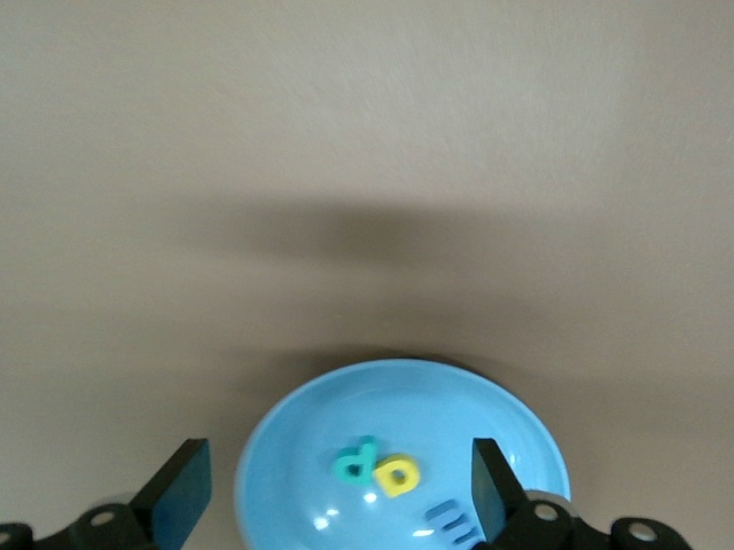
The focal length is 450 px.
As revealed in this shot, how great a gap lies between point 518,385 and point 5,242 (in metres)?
0.315

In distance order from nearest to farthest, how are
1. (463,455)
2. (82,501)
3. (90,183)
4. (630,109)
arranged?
(630,109) → (90,183) → (463,455) → (82,501)

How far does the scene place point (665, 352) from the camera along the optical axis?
0.255 metres

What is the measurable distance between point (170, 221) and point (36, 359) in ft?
0.433

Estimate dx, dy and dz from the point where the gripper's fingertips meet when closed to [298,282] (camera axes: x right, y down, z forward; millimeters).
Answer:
(-31, -61, 91)

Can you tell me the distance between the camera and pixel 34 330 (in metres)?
0.273

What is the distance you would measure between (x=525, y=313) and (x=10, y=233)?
302mm

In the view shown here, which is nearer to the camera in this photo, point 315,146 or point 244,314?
point 315,146

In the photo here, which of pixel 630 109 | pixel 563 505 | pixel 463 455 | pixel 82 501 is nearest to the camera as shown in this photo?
pixel 563 505

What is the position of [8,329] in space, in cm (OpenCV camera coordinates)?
(-22.5, 3.1, 27.4)

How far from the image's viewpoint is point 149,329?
26.9 centimetres

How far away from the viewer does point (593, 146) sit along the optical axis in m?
0.227

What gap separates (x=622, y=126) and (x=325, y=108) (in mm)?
152

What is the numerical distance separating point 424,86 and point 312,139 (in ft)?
0.209

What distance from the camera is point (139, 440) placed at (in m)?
0.291

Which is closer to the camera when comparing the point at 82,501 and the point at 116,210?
the point at 116,210

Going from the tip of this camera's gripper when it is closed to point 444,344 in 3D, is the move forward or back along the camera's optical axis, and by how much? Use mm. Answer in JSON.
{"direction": "forward", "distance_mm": 97}

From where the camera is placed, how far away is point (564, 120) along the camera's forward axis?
22.5 cm

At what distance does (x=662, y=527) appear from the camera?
0.311 ft

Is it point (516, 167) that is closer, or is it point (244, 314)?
point (516, 167)

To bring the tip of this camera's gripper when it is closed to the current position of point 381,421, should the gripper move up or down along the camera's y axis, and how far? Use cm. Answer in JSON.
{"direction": "down", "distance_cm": 2.4}

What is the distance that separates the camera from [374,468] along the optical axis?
0.279m

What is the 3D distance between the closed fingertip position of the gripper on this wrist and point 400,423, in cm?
11.5

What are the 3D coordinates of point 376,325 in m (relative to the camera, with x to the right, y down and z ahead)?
(0.004, 0.027, 0.260)

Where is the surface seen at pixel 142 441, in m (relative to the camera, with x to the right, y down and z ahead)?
(-0.150, 0.107, 0.291)

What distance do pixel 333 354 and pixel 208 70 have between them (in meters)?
0.169

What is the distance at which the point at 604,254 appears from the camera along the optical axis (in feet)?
0.795
